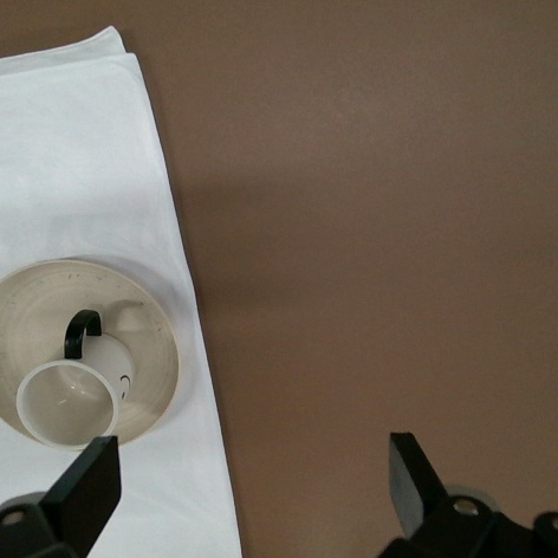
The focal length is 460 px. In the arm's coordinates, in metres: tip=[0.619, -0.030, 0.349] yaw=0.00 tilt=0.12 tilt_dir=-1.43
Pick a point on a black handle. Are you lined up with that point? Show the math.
Black handle: pixel (86, 322)
Going straight down, the gripper lands at: (266, 255)
Gap right in the image ≈ -0.179 m
Gap up in the image ≈ -0.052 m
Image right, in the arm's axes = (cos(yaw), sin(yaw)) = (cos(0.00), sin(0.00)) = (1.000, 0.000)
Image up, in the arm's axes = (-sin(yaw), cos(yaw)) = (0.000, 1.000)
Move = gap right · image right + gap up · image up = -0.179 · (1.000, 0.000) + (-0.052) · (0.000, 1.000) = (-0.179, -0.052) m
Target = tip + move = (0.619, -0.030) + (-0.179, -0.052) = (0.440, -0.082) m
Distance to move = √((-0.179)² + (-0.052)²) = 0.186 m
Lined up (within 0.02 m)? 0.186 ≥ 0.02, so no
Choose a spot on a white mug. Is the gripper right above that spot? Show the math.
White mug: pixel (71, 397)
Going straight down, the gripper lands at: (266, 255)
Gap right in the image ≈ -0.228 m
Gap up in the image ≈ -0.160 m
Image right, in the arm's axes = (cos(yaw), sin(yaw)) = (cos(0.00), sin(0.00)) = (1.000, 0.000)
Image up, in the arm's axes = (-sin(yaw), cos(yaw)) = (0.000, 1.000)
Move = gap right · image right + gap up · image up = -0.228 · (1.000, 0.000) + (-0.160) · (0.000, 1.000) = (-0.228, -0.160) m
Target = tip + move = (0.619, -0.030) + (-0.228, -0.160) = (0.391, -0.190) m
Distance to move = √((-0.228)² + (-0.160)²) = 0.279 m
Lined up (within 0.02 m)? 0.279 ≥ 0.02, so no
